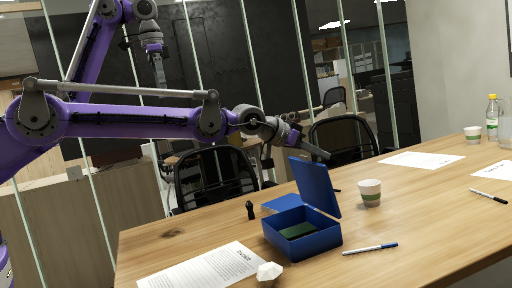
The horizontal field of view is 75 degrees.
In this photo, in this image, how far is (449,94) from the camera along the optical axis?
2608mm

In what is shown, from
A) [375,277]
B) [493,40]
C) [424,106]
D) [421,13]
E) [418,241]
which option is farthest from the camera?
[424,106]

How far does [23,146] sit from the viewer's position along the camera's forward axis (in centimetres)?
64.8

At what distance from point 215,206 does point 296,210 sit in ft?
1.51

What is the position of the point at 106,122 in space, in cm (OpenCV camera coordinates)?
(-28.8, -4.1, 64.9)

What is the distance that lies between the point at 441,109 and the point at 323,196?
2.29 m

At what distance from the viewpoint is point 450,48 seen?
251.3 cm

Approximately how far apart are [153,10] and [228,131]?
0.46 m

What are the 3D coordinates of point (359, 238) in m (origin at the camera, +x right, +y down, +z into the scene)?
(0.273, 0.249, 0.887)

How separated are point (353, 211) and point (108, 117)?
0.77 metres

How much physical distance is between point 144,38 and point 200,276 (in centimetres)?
66.5

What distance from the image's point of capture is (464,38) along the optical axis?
7.859 feet

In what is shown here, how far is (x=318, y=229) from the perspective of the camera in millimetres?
980

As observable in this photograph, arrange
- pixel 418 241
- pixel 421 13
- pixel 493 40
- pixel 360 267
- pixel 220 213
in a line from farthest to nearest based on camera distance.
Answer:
pixel 421 13 → pixel 493 40 → pixel 220 213 → pixel 418 241 → pixel 360 267

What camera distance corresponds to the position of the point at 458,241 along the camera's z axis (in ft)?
2.57

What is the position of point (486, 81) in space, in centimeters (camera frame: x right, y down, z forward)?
(158.9, -43.1, 232.0)

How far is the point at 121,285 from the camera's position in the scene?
87.9 centimetres

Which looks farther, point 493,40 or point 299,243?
point 493,40

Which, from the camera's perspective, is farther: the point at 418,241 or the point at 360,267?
the point at 418,241

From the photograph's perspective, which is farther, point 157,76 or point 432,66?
point 432,66

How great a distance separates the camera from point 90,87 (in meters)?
0.61

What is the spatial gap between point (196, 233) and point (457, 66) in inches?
92.18

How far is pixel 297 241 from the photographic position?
815 millimetres
